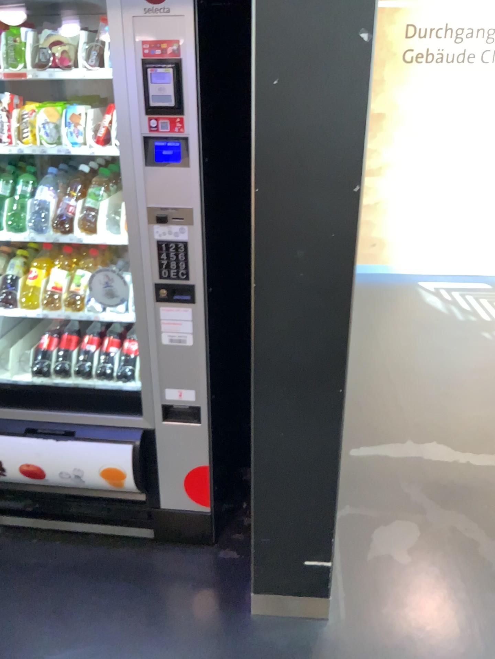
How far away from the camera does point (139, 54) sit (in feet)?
4.61

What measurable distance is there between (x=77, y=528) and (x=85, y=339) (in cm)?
70

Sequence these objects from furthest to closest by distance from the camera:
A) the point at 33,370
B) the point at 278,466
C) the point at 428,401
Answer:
the point at 428,401
the point at 33,370
the point at 278,466

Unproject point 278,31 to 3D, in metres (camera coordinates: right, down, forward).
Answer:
(0.06, -0.58, 1.10)

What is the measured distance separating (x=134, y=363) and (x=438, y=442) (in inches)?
59.2

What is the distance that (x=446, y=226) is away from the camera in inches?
186

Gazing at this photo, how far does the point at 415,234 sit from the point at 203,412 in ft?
11.4

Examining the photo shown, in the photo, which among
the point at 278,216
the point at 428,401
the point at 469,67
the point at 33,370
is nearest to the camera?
the point at 278,216

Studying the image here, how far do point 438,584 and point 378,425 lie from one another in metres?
0.95

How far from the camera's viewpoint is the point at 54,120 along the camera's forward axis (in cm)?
168

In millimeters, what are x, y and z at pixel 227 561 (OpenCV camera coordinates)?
(-69, 849, 1963)

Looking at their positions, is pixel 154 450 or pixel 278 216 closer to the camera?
pixel 278 216

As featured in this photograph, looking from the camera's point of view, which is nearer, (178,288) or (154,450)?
(178,288)

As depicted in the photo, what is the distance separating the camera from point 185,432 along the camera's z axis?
1.84m

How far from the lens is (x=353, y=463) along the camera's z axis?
2.46 m

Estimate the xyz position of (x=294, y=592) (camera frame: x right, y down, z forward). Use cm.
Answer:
(15, 84, 173)

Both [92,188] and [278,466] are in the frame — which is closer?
[278,466]

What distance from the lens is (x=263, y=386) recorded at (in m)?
1.43

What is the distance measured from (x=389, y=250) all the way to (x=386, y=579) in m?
3.41

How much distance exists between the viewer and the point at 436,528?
2.11 m

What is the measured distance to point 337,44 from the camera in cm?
111

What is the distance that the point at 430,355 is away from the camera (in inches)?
134

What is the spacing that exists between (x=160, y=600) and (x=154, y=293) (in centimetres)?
101
